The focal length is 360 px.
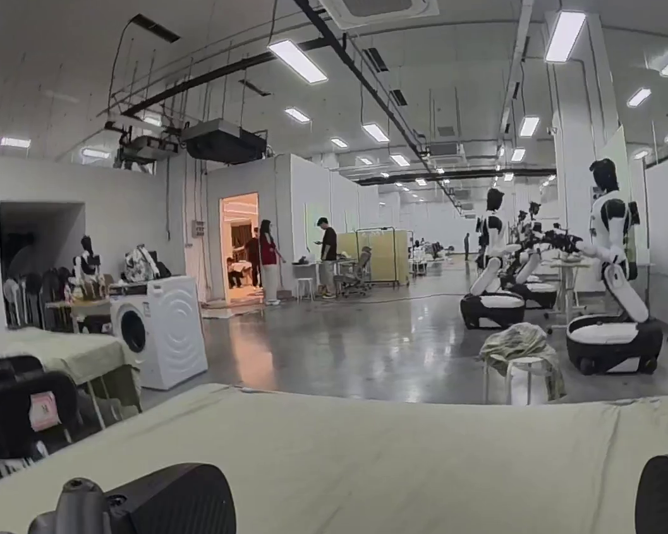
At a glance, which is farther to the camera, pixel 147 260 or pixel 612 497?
pixel 147 260

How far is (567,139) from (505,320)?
372.0 centimetres

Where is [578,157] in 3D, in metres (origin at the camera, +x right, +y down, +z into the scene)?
(3.938, -1.957, 4.855)

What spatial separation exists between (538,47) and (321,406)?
24.699 feet

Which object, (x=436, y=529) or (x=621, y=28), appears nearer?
(x=436, y=529)

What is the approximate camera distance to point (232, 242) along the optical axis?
27.898 feet

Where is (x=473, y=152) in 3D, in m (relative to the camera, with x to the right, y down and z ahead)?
(3.377, -2.954, 8.311)

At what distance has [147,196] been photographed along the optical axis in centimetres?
745.2

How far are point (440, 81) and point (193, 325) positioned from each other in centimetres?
770.1

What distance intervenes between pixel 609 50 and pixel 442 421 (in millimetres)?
7920

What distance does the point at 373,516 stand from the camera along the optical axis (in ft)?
1.830

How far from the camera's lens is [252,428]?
3.238 feet

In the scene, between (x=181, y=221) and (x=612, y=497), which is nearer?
(x=612, y=497)

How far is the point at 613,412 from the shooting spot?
72.8cm

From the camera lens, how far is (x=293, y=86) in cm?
816.1

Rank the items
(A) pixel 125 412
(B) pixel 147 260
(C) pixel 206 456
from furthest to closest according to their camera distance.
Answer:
(B) pixel 147 260
(A) pixel 125 412
(C) pixel 206 456

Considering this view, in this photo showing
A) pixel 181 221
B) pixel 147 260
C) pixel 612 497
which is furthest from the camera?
pixel 181 221

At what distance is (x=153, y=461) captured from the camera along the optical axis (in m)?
0.802

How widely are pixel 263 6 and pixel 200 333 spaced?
5.141 m

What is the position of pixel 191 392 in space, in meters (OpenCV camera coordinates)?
(-0.582, 0.471, 1.322)

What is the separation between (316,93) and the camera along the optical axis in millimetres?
8302

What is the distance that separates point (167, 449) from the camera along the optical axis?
2.870ft

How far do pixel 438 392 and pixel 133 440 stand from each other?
6.342 feet
